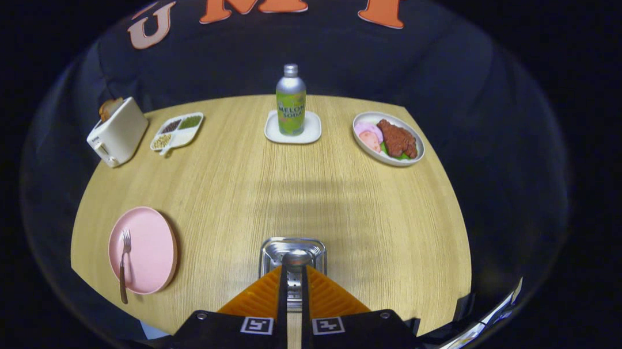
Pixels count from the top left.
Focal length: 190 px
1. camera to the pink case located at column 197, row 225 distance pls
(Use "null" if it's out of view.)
null
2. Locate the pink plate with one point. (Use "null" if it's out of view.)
column 150, row 248
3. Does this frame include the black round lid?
nope
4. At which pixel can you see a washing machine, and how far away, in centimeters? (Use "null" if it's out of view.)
null
